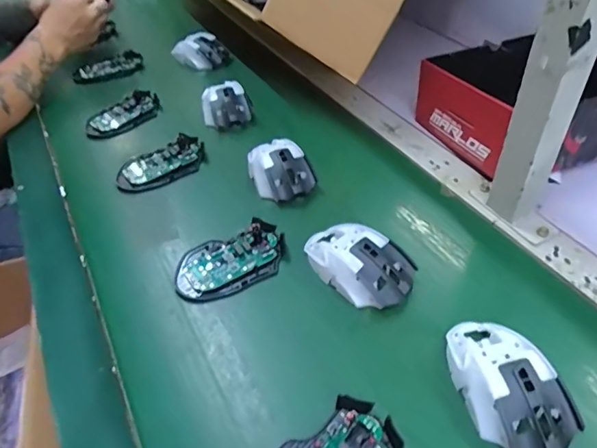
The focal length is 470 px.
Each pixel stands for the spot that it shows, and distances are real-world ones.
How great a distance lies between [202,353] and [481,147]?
38.8 centimetres

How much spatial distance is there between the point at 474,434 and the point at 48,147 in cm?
61.3

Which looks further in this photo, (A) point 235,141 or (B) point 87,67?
(B) point 87,67

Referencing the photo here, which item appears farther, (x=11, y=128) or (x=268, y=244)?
(x=11, y=128)

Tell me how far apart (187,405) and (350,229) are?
0.218 meters

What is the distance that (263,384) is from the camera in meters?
0.387

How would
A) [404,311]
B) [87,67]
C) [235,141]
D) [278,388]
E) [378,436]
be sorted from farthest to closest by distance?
[87,67], [235,141], [404,311], [278,388], [378,436]

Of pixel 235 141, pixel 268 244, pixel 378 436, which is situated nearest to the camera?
pixel 378 436

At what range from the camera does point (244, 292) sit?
0.458 metres

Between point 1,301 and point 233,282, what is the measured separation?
534 millimetres

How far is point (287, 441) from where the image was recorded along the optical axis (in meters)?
0.348

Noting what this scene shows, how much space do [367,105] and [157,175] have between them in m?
0.318

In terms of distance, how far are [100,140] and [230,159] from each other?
196 mm

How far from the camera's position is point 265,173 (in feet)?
1.794

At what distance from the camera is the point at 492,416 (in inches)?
13.57

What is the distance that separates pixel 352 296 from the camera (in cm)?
43.9

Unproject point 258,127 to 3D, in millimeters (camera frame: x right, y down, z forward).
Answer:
(-58, -139, 683)

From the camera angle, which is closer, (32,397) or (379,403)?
(379,403)

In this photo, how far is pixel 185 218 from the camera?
0.538 m

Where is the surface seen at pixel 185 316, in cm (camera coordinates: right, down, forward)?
(-10.5, 8.6, 43.8)

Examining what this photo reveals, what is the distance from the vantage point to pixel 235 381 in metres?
0.389

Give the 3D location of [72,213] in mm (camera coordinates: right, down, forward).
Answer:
(-271, -13, 565)

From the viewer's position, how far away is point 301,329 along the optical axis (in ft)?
1.397
